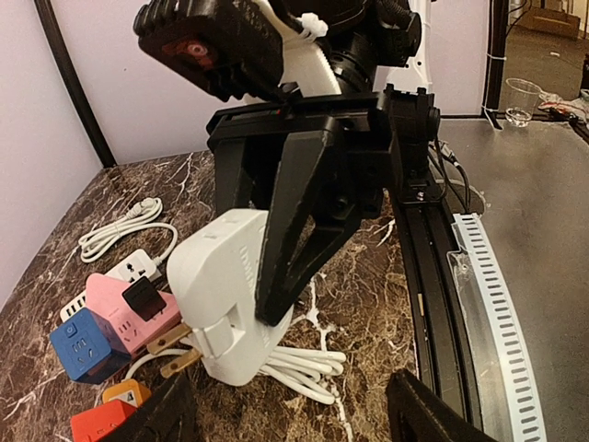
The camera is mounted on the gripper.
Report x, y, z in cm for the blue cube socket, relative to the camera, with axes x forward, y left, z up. (24.7, 19.0, -13.0)
